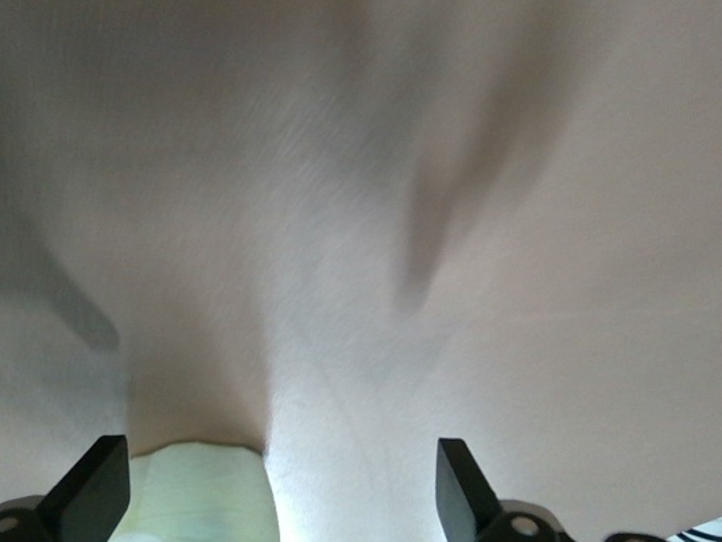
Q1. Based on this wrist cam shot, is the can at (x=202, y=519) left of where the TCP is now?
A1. yep

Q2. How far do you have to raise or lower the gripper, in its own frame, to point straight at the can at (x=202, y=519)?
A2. down 31 millimeters

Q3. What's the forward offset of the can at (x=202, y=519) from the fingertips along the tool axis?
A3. around 22 millimeters

